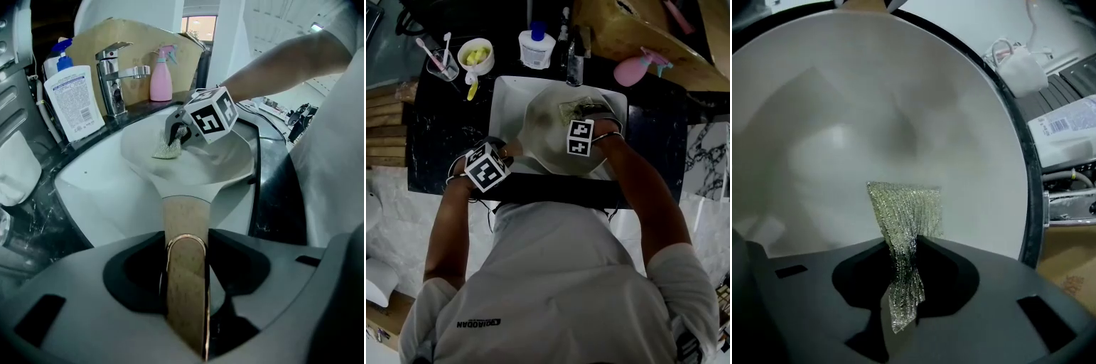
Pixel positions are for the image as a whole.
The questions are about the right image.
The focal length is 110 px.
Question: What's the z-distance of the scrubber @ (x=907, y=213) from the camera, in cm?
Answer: That's 10.2 cm.

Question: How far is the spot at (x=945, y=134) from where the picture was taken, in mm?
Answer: The camera is 117 mm from the spot at (x=945, y=134).

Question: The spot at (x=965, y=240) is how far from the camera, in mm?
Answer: Looks like 102 mm.

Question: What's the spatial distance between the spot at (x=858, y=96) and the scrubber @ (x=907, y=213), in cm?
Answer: approx 13.5 cm

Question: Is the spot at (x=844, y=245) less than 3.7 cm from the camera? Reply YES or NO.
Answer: NO

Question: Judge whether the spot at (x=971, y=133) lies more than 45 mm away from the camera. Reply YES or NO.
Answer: YES

